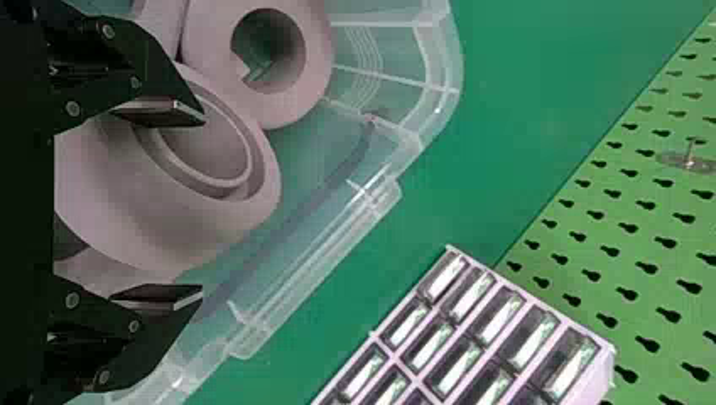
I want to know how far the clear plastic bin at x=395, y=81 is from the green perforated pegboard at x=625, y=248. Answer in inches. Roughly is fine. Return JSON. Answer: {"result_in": 20}
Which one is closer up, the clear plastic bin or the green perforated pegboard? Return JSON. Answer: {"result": "clear plastic bin"}
